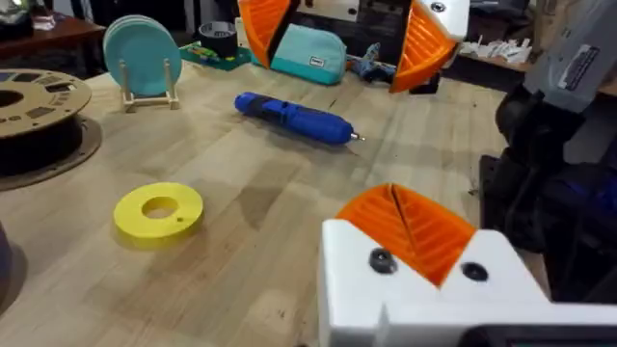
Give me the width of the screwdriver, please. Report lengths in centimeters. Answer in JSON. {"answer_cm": 4.3}
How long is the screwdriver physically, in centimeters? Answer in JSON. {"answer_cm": 22.3}
